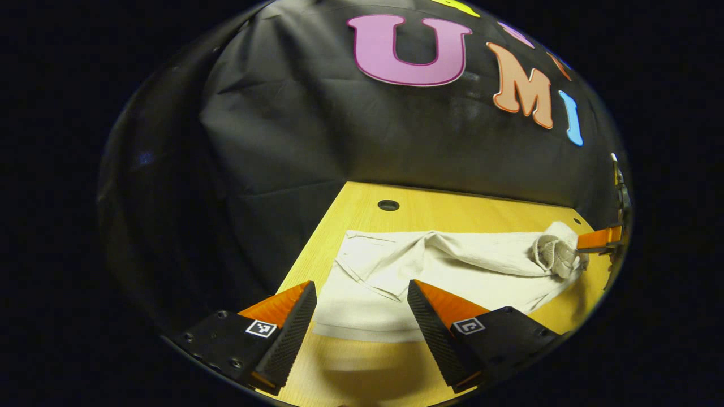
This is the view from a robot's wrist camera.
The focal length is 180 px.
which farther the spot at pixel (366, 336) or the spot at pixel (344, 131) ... spot at pixel (344, 131)
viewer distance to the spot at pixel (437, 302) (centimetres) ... 10
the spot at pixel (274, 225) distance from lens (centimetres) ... 55
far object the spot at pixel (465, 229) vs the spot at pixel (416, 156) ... spot at pixel (416, 156)
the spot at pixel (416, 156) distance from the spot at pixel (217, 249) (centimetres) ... 67
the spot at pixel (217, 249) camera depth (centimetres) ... 41
